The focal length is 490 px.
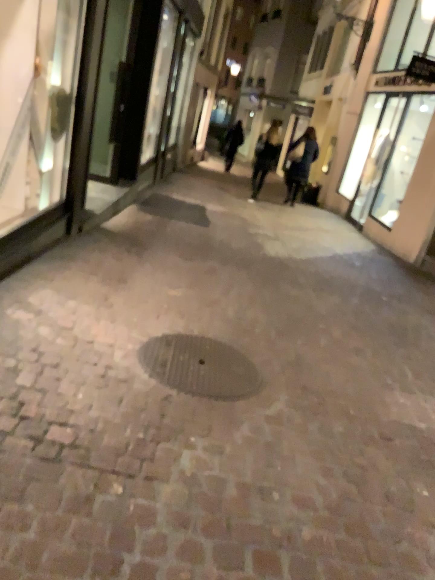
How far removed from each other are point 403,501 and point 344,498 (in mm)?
271

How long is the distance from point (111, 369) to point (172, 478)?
2.58ft

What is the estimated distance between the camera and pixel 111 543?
1430 mm

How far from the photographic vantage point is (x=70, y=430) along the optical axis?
74.0 inches

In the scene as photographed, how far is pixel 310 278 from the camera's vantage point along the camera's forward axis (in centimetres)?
498

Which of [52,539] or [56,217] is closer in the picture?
[52,539]

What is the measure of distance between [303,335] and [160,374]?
136cm

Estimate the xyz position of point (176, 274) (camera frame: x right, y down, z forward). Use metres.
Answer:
(-0.34, -0.08, 4.19)

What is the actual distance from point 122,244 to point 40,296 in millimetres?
1659

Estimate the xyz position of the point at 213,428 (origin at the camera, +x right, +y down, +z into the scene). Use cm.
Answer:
(-2, 63, 213)

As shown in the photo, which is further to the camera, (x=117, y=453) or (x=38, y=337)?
(x=38, y=337)

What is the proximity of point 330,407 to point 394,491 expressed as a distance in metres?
0.60

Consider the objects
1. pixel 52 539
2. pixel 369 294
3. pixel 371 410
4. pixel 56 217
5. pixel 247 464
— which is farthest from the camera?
pixel 369 294

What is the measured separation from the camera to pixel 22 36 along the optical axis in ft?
12.8

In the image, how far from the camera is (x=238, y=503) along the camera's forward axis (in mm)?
1713

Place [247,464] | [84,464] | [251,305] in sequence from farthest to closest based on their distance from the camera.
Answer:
[251,305], [247,464], [84,464]

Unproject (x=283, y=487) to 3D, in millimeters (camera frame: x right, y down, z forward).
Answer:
(251, 769, 1848)

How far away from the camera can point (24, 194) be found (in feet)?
14.3

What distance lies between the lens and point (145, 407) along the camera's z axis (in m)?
2.15

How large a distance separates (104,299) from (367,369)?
5.85ft

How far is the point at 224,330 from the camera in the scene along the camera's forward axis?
10.7ft

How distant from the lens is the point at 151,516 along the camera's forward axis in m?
1.56

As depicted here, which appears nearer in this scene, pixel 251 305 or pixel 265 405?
pixel 265 405
